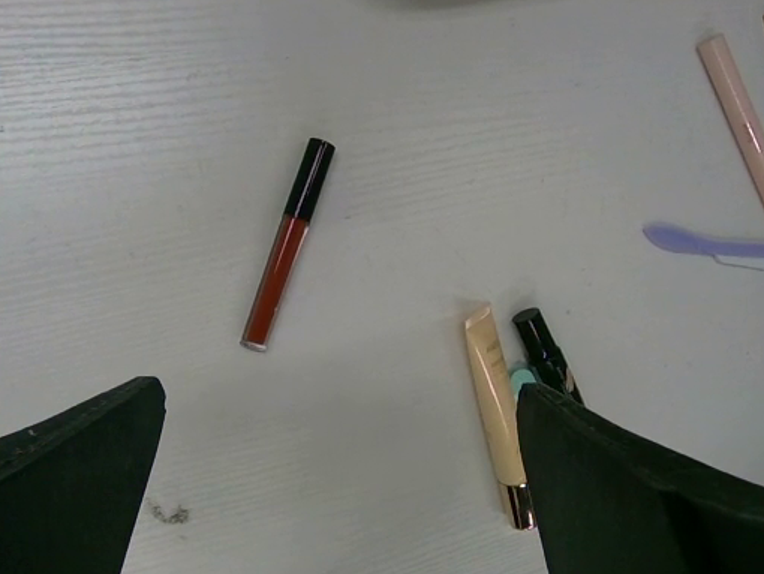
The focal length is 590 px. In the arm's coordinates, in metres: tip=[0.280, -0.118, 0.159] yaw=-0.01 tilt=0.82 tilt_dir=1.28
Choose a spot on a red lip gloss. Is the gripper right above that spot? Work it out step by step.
Red lip gloss: at (306, 192)
Going straight down, the gripper lands at: (267, 333)
Gap right in the image: about 0.018 m
Gap up in the image: about 0.066 m
Image right, in the arm's axes = (cos(yaw), sin(yaw)) = (cos(-0.01), sin(-0.01)) = (1.000, -0.010)
Image up, in the arm's axes = (-sin(yaw), cos(yaw)) = (0.010, 1.000)
Move = gap right * image right + gap up * image up = 0.018 * (1.000, -0.010) + 0.066 * (0.010, 1.000) = (0.019, 0.066) m
New position = tip + move = (0.280, -0.118) + (0.019, 0.066) = (0.299, -0.052) m
Length of the move = sqrt(0.019^2 + 0.066^2) = 0.069 m
Lined up (within 0.02 m)? 0.069 >= 0.02, so no
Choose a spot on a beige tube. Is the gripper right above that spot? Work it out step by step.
Beige tube: at (489, 367)
Going straight down, the gripper lands at: (267, 333)
Gap right in the image: about 0.113 m
Gap up in the image: about -0.020 m
Image right, in the arm's axes = (cos(yaw), sin(yaw)) = (cos(-0.01), sin(-0.01)) = (1.000, -0.010)
Image up, in the arm's axes = (-sin(yaw), cos(yaw)) = (0.010, 1.000)
Move = gap right * image right + gap up * image up = 0.113 * (1.000, -0.010) + (-0.020) * (0.010, 1.000) = (0.113, -0.021) m
New position = tip + move = (0.280, -0.118) + (0.113, -0.021) = (0.393, -0.139) m
Length of the move = sqrt(0.113^2 + (-0.021)^2) = 0.115 m
Lined up (within 0.02 m)? 0.115 >= 0.02, so no
